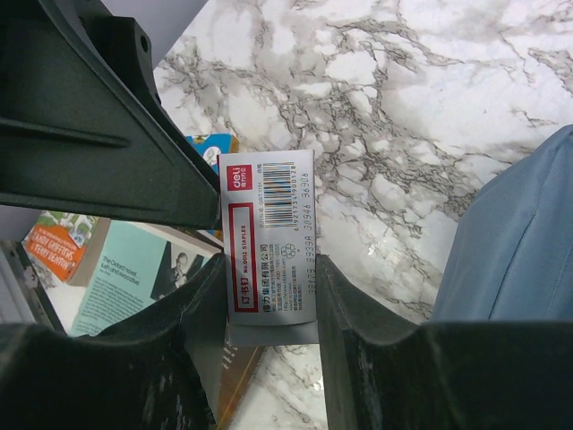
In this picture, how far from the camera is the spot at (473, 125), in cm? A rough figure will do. It's about 30 cm away.
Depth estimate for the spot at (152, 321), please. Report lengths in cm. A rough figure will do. About 8 cm.
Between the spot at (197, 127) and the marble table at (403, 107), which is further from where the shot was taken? The spot at (197, 127), it's more distant.
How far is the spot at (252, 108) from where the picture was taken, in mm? It's roughly 406 mm from the lens.
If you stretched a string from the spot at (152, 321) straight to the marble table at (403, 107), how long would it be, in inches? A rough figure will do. Straight line: 12 in.
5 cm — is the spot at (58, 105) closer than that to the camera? no
